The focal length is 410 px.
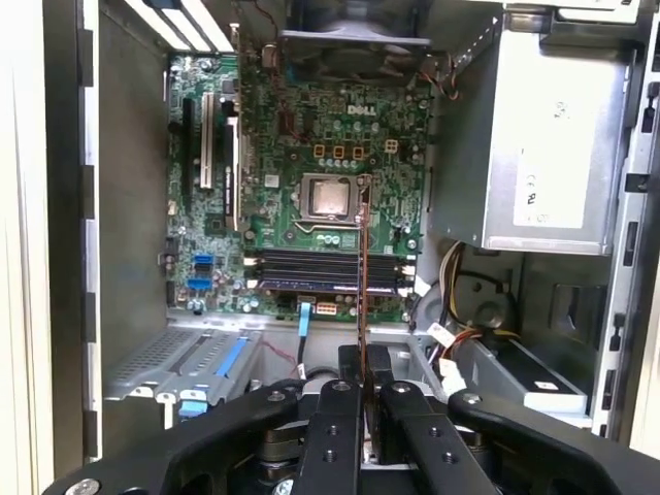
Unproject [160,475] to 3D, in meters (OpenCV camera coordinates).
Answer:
(-0.034, 0.044, 0.080)

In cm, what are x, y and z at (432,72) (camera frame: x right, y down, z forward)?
(8.4, -14.8, 33.5)

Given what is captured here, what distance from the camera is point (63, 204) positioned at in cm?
23.7

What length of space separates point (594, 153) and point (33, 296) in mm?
351

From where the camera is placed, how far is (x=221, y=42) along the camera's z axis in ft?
1.151

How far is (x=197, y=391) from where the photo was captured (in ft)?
0.877

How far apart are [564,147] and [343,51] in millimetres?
150

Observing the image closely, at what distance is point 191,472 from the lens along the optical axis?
9.0 cm

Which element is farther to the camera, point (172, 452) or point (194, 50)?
point (194, 50)

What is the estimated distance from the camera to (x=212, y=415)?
10.4 cm

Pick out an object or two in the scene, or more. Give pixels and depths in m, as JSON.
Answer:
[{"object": "motherboard", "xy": [308, 155], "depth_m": 0.385}]

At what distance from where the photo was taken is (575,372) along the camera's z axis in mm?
277

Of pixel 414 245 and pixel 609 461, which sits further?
pixel 414 245

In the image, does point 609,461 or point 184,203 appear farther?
point 184,203

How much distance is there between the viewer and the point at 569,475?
0.288ft

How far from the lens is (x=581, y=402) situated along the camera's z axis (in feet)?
0.858

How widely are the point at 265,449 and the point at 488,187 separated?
0.202 m

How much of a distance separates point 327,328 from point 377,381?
29.2 cm
